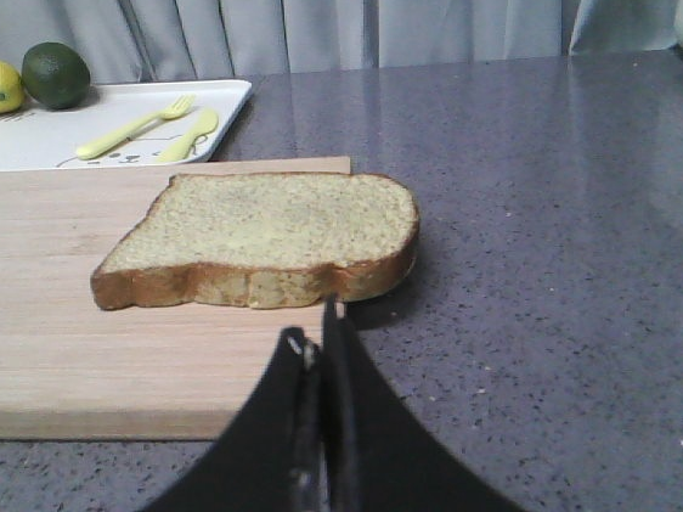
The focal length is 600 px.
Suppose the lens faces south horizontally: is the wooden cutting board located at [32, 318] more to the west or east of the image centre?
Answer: east
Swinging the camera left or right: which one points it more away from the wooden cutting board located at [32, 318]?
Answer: right
